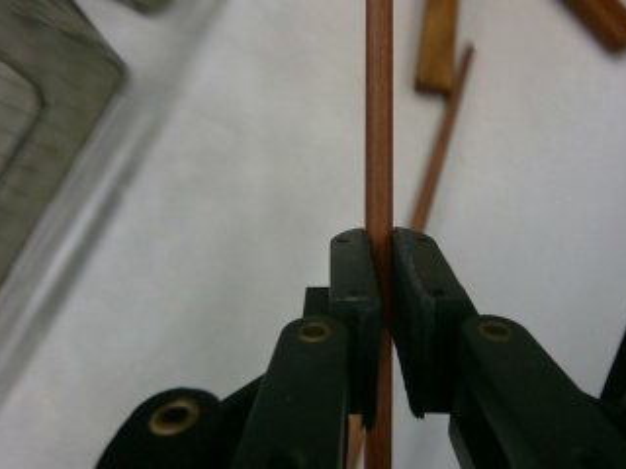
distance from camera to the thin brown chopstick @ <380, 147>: 3.8in.
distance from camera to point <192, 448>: 2.0in.
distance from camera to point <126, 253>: 7.0in.
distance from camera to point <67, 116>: 6.7in.
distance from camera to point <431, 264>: 3.4in.
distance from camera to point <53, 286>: 7.0in.
